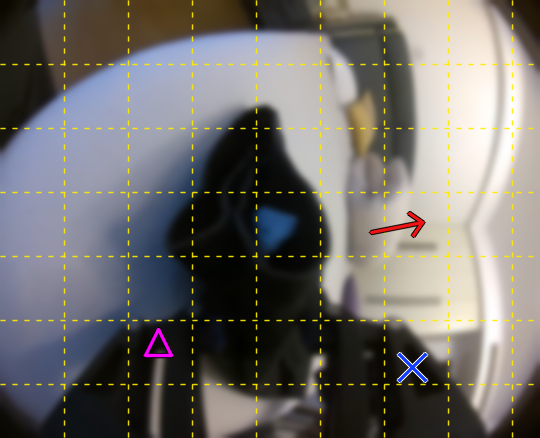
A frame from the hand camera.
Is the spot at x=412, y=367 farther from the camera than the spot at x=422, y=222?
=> no
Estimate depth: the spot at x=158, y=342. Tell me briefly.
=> 0.06 metres, roughly.
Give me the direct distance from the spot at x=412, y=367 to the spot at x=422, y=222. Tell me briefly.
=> It's about 2.67 metres.
